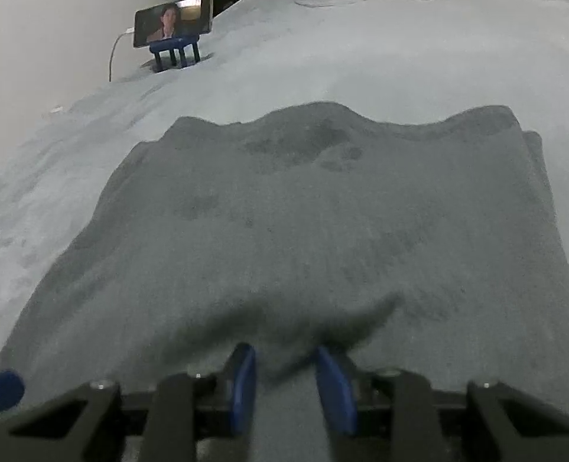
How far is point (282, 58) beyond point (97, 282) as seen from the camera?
38.0 cm
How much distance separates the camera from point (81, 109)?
59.8 cm
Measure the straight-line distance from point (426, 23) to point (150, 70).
49.6 cm
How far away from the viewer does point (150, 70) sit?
74.7 cm
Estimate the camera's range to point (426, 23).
66.6 cm
